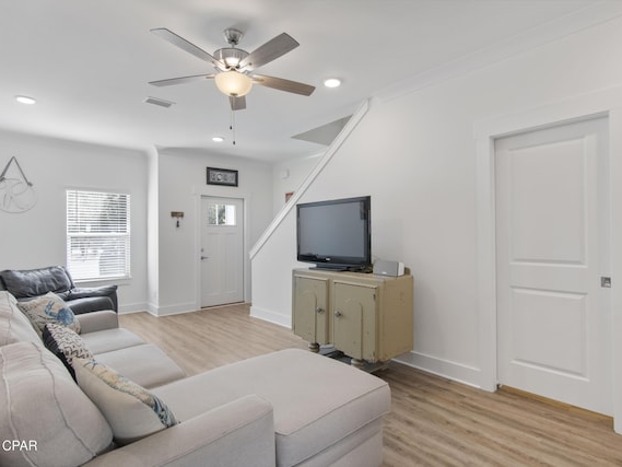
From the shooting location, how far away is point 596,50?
2224 mm

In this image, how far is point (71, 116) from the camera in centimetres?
400

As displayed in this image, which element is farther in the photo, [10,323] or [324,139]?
[324,139]

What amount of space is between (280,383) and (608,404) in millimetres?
2116

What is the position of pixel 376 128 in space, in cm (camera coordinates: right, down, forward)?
(65, -105, 350)

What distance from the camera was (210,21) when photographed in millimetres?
2269

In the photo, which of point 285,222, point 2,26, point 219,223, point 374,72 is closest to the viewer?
point 2,26

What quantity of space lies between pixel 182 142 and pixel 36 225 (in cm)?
227

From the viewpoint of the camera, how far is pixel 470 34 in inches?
96.6

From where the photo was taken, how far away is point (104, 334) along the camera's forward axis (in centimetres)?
266

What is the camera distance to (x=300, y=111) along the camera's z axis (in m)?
3.89

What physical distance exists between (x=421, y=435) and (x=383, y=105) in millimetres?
2805

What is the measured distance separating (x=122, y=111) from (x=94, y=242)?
2.42m

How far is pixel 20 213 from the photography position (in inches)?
184

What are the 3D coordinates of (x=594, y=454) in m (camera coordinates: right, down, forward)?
(1.54, 1.20, 1.91)

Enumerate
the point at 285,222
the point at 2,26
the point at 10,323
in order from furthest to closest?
the point at 285,222 > the point at 2,26 > the point at 10,323

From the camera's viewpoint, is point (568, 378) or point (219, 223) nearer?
point (568, 378)

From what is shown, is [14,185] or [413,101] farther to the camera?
[14,185]

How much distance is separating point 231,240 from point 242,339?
2.52 metres

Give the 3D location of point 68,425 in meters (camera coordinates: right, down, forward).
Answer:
(-0.62, 0.49, 0.89)

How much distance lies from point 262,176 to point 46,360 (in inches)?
221

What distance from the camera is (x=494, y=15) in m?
2.26

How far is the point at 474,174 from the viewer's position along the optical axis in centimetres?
278
